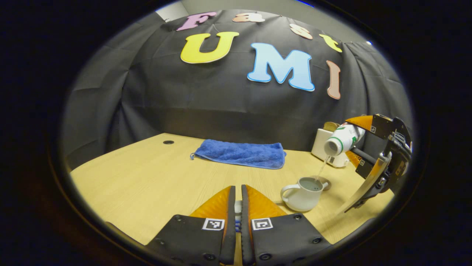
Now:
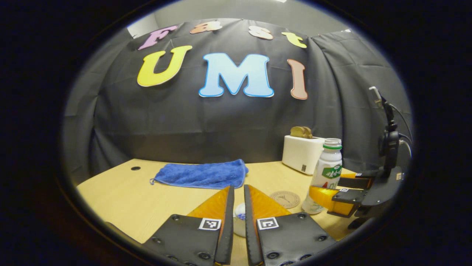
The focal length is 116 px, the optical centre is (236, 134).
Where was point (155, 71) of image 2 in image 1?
[201, 51]
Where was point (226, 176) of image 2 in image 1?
[269, 156]
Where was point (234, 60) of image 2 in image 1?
[280, 52]
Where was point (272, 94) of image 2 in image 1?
[313, 89]
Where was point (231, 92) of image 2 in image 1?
[277, 81]
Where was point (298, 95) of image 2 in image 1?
[332, 94]
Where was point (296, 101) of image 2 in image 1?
[331, 99]
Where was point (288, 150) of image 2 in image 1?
[319, 142]
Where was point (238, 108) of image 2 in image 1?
[282, 96]
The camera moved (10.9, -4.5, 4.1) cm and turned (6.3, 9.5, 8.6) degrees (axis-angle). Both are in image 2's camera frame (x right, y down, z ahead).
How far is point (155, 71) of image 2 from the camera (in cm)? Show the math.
Same point in image 1: (201, 51)
Lens distortion: too large to triangulate
Estimated depth: about 47.1 cm
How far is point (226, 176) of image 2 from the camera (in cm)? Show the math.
Same point in image 1: (269, 156)
Lens distortion: too large to triangulate
Estimated depth: about 41.6 cm
